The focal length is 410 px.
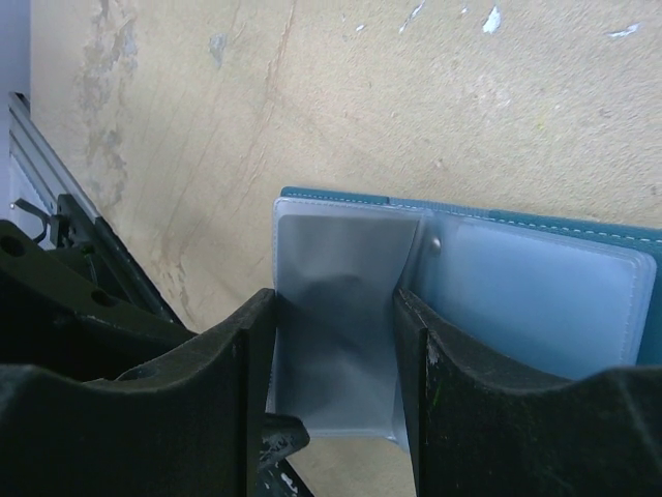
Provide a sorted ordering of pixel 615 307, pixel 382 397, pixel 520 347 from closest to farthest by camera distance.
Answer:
pixel 615 307, pixel 520 347, pixel 382 397

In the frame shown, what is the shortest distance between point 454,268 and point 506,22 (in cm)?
7.8

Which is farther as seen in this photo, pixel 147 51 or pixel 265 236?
pixel 147 51

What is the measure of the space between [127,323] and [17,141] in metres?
0.51

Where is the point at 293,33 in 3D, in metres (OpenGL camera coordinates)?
(-0.020, 0.099, -0.181)

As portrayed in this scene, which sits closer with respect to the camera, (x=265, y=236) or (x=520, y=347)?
(x=520, y=347)

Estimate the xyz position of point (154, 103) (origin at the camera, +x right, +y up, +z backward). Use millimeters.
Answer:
(-124, 102, -272)

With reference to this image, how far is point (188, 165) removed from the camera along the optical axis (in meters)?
0.25

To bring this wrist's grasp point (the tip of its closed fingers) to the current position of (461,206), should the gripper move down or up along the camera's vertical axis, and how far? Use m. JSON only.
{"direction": "up", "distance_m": 0.032}

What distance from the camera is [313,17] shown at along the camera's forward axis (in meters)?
0.17

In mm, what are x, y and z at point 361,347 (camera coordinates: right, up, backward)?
(9, -34, -149)

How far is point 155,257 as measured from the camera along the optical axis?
0.30 metres

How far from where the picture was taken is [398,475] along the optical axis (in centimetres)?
17.6

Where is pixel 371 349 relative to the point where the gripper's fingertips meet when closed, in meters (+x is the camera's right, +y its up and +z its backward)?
(0.014, -0.019, 0.000)

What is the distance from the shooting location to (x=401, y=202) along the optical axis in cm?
15.6

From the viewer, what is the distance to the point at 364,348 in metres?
0.15

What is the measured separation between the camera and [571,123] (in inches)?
4.57

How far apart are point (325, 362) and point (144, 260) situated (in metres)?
0.23

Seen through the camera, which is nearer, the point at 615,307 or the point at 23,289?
the point at 615,307

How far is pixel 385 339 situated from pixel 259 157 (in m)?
0.12

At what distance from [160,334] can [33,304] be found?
40 millimetres

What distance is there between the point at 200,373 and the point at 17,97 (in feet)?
1.92

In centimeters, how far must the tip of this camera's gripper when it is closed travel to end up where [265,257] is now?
7.8

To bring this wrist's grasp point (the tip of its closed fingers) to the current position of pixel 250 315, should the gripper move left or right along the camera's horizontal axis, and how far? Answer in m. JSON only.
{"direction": "left", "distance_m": 0.023}

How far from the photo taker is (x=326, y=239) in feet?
0.46

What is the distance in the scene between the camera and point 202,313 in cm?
26.9

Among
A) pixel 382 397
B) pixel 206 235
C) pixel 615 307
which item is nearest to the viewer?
pixel 615 307
